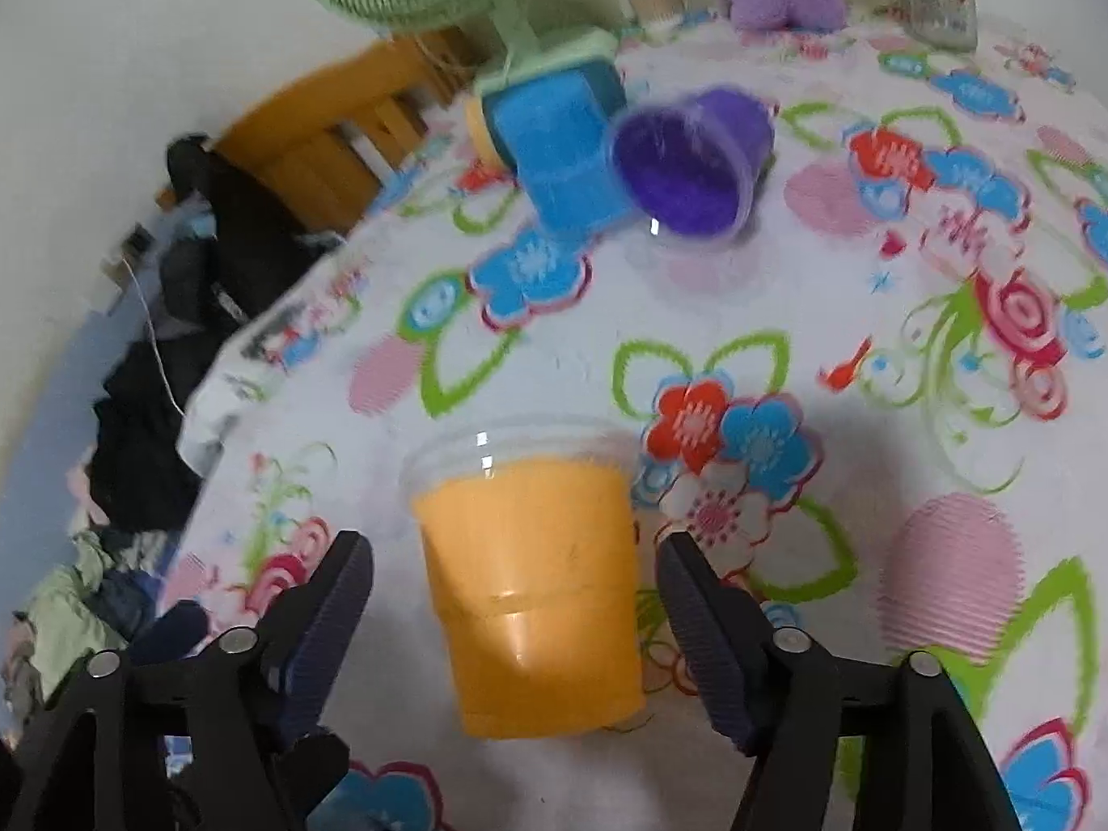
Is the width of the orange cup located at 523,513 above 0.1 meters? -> no
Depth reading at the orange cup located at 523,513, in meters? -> 0.118 meters
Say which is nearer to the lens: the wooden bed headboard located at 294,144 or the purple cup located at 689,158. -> the purple cup
